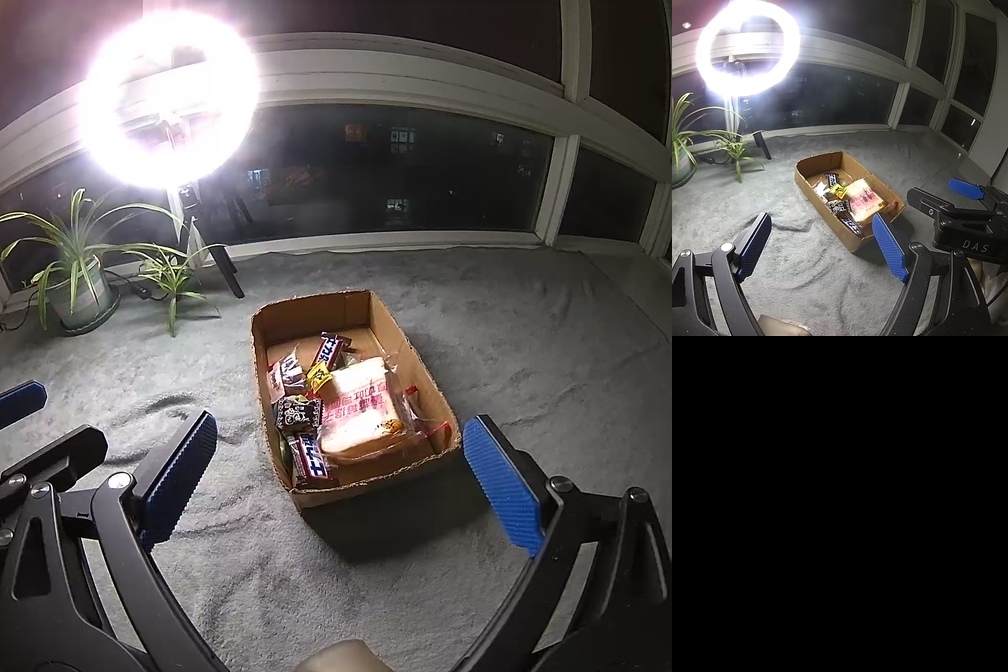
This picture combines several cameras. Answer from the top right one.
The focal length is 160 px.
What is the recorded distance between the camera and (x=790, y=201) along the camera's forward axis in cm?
37.1

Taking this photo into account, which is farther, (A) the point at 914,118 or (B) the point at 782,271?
(A) the point at 914,118

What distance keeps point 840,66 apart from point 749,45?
37.5cm

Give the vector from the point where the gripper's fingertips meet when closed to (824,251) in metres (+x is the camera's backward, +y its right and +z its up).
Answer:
(-0.159, -0.012, -0.129)

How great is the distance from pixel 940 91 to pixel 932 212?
4.566 feet

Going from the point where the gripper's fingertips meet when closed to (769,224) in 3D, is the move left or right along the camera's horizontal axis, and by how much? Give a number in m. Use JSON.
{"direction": "left", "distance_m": 0.037}

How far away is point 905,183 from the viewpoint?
539 mm

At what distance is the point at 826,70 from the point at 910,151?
56.6cm

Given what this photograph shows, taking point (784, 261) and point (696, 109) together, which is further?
point (696, 109)

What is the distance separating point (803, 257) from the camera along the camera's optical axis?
267mm

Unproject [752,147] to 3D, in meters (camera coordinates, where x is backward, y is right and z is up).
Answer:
(-0.519, -0.319, 0.080)

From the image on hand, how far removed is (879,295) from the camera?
0.741 ft

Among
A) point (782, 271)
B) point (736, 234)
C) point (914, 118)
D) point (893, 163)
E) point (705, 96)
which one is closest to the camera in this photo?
point (782, 271)

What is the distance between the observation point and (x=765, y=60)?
393mm

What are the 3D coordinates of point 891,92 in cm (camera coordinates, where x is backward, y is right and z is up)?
(-84.1, 31.4, 44.8)

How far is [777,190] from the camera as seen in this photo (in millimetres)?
387

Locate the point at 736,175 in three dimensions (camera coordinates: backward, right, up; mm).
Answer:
(-391, -297, -21)

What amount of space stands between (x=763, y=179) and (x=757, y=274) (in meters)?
0.262

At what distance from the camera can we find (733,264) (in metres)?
0.058

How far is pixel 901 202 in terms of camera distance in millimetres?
364

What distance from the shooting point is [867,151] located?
2.169ft

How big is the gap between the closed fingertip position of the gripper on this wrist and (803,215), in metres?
0.240

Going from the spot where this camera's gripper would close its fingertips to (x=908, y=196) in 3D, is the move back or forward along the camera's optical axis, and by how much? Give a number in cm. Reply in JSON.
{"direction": "forward", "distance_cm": 2.1}

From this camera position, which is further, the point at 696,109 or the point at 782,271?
the point at 696,109

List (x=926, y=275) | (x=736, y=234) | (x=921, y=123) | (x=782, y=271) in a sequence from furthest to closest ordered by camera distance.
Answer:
1. (x=921, y=123)
2. (x=736, y=234)
3. (x=782, y=271)
4. (x=926, y=275)

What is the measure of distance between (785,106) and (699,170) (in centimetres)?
40.8

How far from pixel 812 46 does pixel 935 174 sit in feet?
2.391
